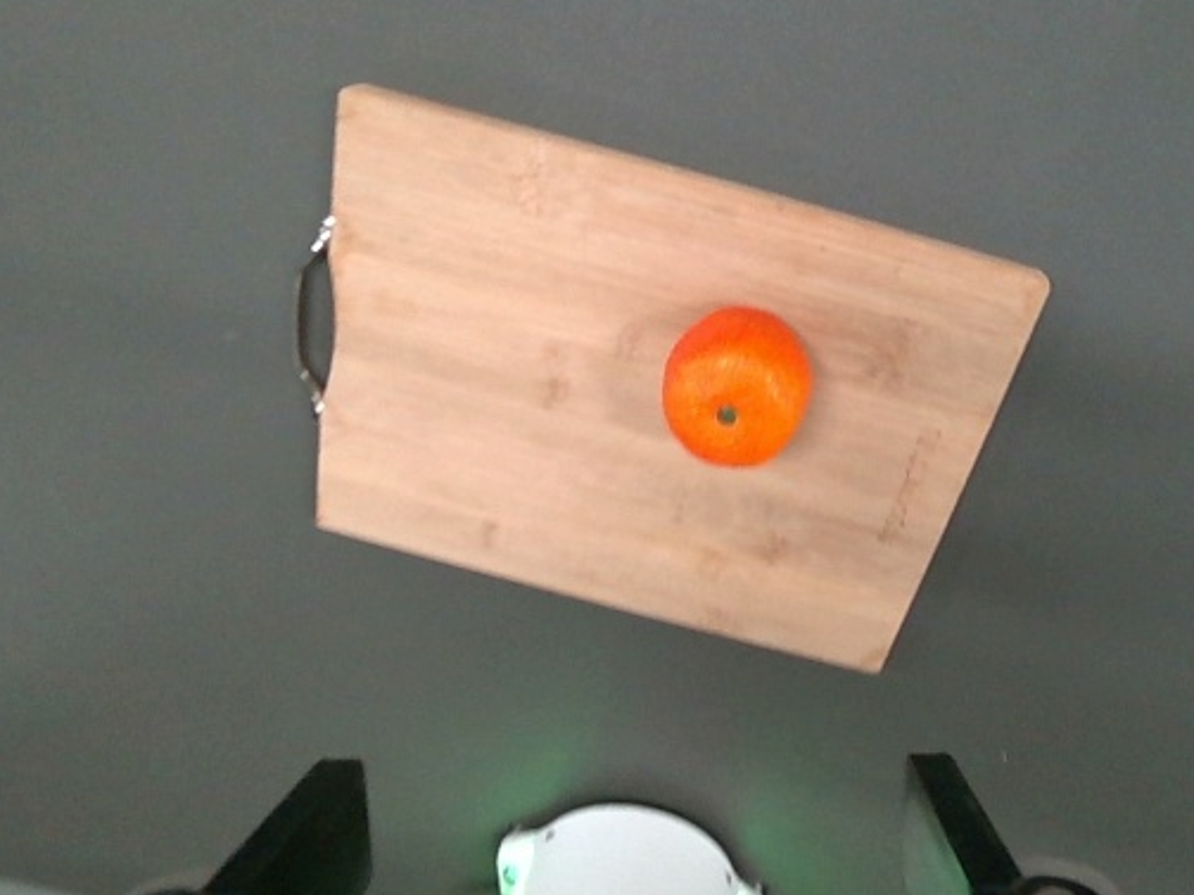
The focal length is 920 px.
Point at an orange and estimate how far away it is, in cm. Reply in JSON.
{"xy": [739, 388], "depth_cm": 39.4}
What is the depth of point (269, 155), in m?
0.434
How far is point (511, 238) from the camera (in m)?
0.434
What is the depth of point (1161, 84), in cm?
38.5
